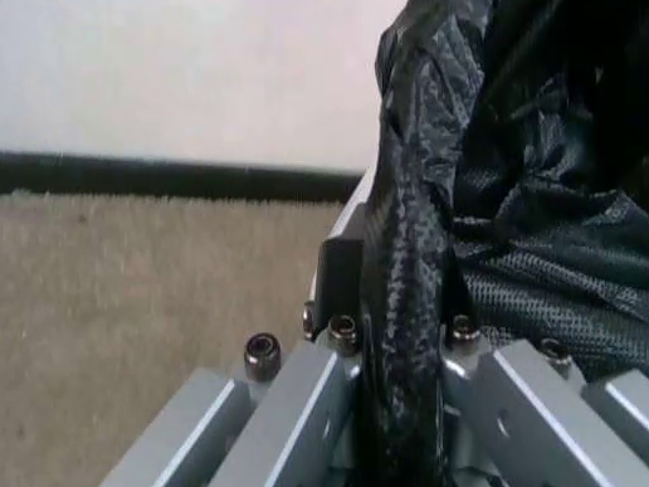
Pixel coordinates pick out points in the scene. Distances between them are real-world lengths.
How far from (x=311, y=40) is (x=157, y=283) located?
297mm

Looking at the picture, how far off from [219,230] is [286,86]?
0.183 meters

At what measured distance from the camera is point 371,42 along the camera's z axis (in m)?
0.502

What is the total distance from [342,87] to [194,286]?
0.276 meters

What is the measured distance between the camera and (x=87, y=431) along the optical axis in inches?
16.99

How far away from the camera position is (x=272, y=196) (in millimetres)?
629

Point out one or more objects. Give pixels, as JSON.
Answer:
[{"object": "bag", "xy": [560, 175]}]

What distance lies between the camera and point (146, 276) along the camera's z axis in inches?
20.77

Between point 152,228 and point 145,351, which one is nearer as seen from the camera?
point 145,351

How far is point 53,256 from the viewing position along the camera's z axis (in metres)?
0.506

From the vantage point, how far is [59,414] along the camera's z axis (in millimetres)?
431

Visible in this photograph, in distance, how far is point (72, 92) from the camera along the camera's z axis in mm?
464

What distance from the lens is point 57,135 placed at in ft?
1.624

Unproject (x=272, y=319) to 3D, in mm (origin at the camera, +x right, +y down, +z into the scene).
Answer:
(-69, 76, 551)

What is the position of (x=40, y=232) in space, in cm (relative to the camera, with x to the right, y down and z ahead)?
(-34.9, -1.1, 51.4)

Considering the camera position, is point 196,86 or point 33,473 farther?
point 196,86

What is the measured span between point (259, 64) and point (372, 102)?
0.542 ft

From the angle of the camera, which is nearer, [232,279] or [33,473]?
[33,473]
